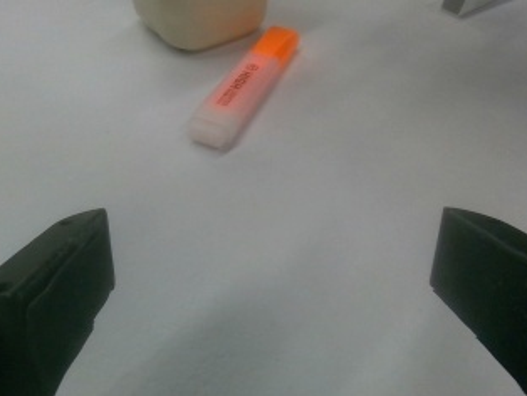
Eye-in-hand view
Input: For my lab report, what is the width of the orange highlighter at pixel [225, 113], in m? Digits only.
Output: 0.023
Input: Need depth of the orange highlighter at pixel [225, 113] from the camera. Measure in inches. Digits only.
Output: 7.6
